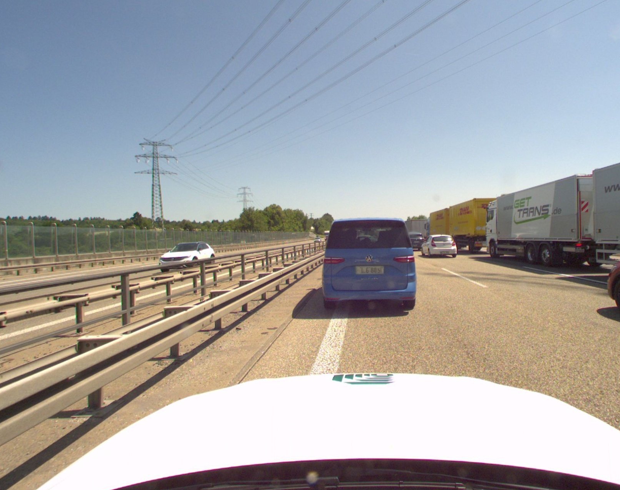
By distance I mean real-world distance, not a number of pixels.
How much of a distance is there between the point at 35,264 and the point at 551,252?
33286 millimetres

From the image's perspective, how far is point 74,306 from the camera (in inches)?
266

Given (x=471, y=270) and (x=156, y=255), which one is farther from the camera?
(x=156, y=255)

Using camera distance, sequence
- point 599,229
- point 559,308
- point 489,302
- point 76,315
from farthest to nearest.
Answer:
point 599,229 → point 76,315 → point 489,302 → point 559,308

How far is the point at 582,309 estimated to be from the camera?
6675 mm

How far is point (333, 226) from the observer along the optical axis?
24.0 ft

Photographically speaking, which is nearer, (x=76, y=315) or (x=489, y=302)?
(x=489, y=302)

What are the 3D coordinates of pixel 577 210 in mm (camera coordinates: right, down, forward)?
(10055, -1278, 12769)

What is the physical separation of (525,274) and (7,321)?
1387 centimetres

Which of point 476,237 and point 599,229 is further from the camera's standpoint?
point 476,237

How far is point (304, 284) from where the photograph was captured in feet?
36.9

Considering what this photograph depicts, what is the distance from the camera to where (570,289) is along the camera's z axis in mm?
9032

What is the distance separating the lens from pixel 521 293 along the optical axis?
864 centimetres

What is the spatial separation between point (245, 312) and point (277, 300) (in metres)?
1.38

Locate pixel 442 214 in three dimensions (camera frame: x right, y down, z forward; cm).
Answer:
(1348, -302, 3609)

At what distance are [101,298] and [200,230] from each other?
51.8 meters

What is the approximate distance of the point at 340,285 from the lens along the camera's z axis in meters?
7.18

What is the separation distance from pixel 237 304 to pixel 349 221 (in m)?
2.66

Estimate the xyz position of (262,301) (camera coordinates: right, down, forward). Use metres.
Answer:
(-0.97, 1.21, 8.44)

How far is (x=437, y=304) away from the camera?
7.72 meters

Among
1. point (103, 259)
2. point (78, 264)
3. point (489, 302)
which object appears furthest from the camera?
point (103, 259)

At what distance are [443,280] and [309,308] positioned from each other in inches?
228

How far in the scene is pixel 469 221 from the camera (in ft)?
88.8
